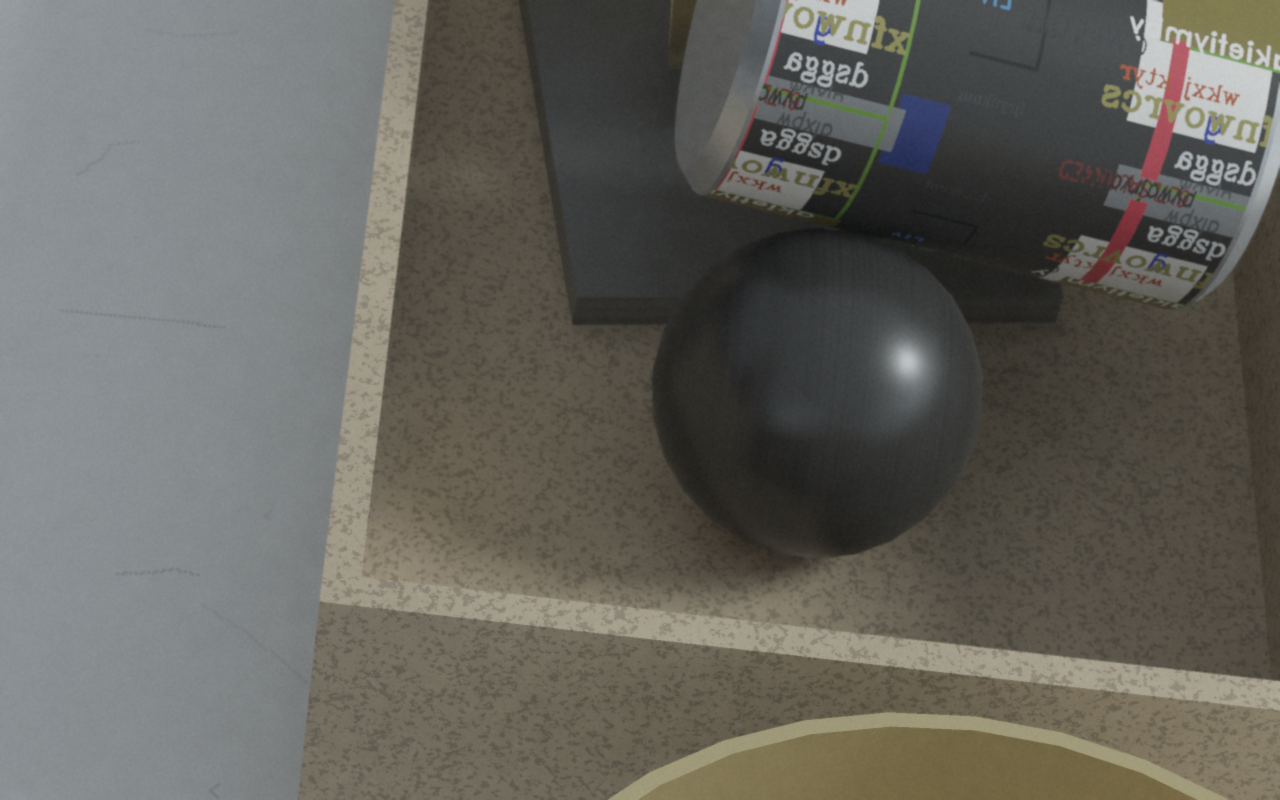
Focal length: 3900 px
[request] What's the distance to pixel (1110, 566) from the camera position? A rough figure will do.
[reply] Somewhere near 0.81 m.
[request] Find the depth of pixel (951, 583). A rough figure will do.
[reply] About 0.80 m from the camera.
[request] how far away is pixel (324, 580) from the camera in this shot
A rough figure will do.
[reply] It's roughly 0.69 m from the lens.
[request] So how far away from us is pixel (499, 345) in this picture? A rough figure will do.
[reply] Estimated at 0.83 m.
